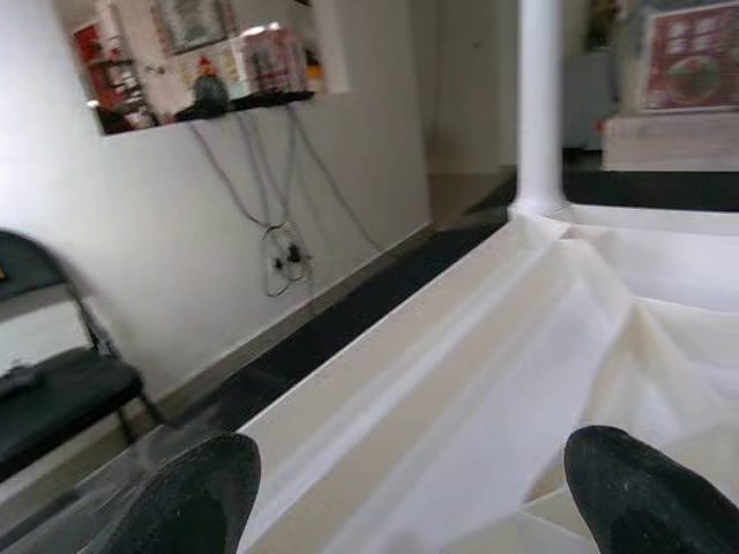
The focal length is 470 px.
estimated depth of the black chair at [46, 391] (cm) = 89.8
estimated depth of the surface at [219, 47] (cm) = 132.4
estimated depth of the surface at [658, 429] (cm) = 18.0
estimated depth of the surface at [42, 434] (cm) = 83.7
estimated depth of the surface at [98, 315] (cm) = 111.4
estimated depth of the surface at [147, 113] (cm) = 120.3
